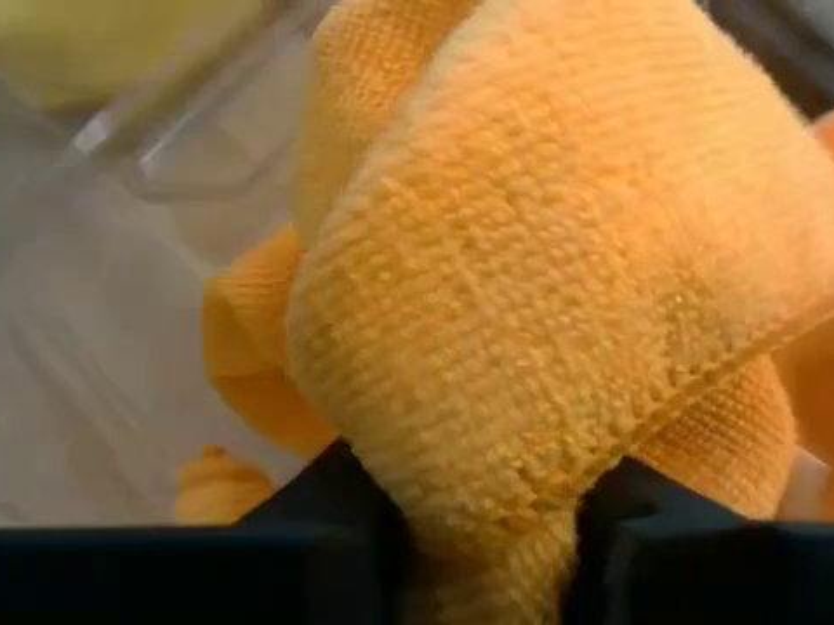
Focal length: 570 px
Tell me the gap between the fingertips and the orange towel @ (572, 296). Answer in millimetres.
That's about 47 millimetres.
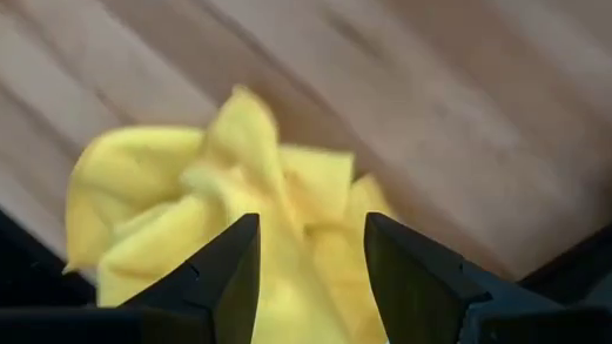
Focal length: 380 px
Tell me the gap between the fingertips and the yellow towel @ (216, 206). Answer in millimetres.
That's about 83 millimetres.
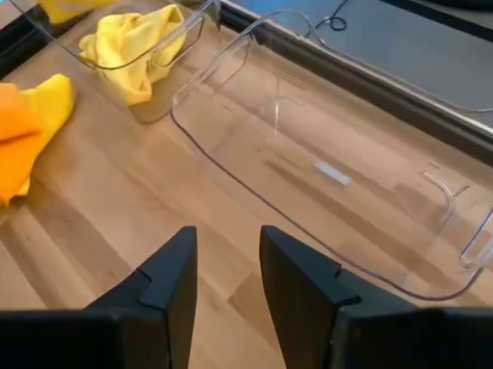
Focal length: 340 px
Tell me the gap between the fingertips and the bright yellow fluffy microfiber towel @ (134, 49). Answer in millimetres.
That's about 391 millimetres.
